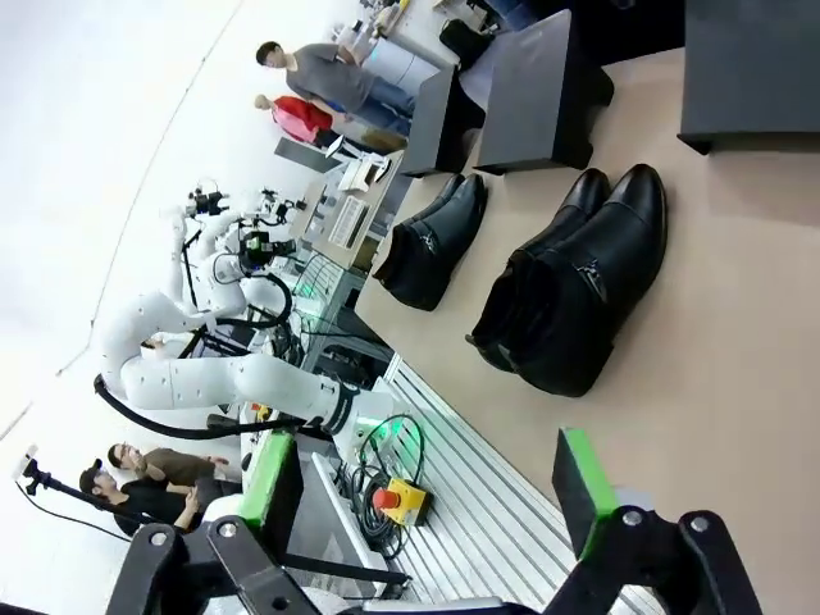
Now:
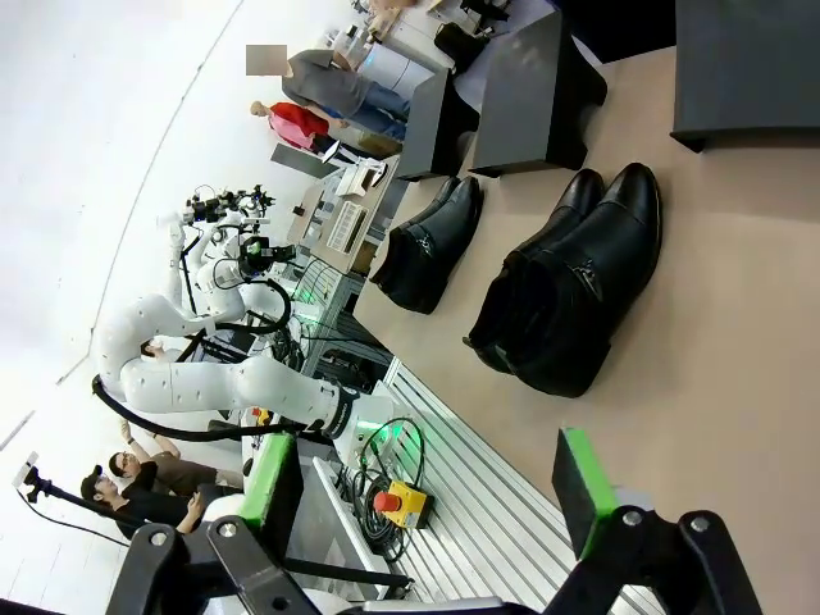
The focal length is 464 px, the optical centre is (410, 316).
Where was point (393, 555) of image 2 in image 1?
[391, 552]
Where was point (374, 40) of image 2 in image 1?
[380, 35]
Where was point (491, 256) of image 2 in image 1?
[495, 255]
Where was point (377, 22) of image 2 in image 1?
[382, 17]
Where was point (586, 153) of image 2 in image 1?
[591, 152]
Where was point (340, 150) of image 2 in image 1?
[343, 145]
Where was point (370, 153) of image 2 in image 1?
[374, 148]
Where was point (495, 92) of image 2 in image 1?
[501, 90]
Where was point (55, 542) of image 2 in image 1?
[53, 534]
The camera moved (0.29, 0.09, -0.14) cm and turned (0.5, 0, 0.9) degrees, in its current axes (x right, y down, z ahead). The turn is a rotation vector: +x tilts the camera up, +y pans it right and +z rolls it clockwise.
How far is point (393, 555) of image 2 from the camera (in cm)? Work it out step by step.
In image 1: (391, 552)
Lens distortion: too large to triangulate
Depth by eye ≈ 86.2 cm
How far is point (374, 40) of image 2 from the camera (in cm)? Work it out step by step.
In image 1: (380, 35)
Lens distortion: too large to triangulate
Depth by eye ≈ 283.3 cm
